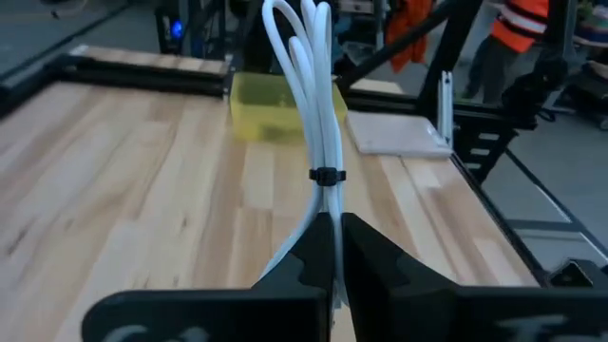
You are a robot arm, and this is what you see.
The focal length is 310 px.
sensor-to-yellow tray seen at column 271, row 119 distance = 47.7cm
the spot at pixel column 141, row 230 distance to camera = 33.5cm
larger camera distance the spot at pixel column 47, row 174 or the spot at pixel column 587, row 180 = The spot at pixel column 587, row 180
